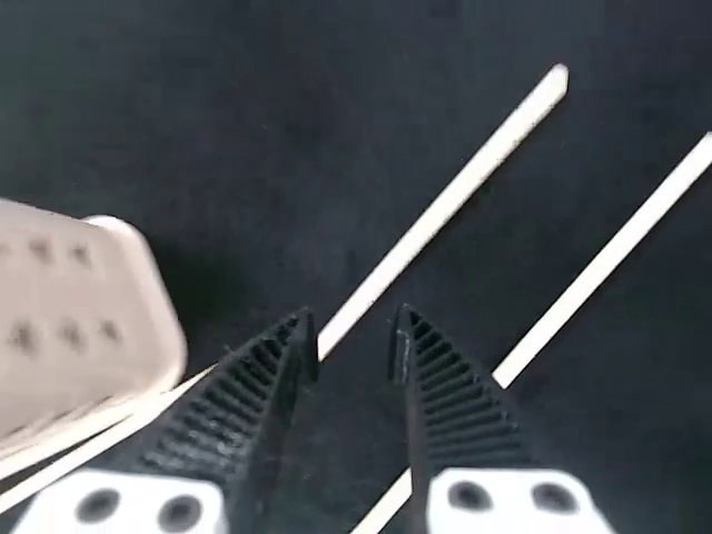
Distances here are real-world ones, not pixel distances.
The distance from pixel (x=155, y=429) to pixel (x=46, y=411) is 0.058 meters.
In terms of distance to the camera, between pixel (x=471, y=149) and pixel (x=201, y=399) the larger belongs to pixel (x=471, y=149).
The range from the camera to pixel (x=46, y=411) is 0.128 meters.
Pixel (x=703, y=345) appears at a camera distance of 0.149 meters.
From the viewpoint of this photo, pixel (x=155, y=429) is 0.088 meters away.
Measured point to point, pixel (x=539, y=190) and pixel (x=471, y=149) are 0.026 meters apart.
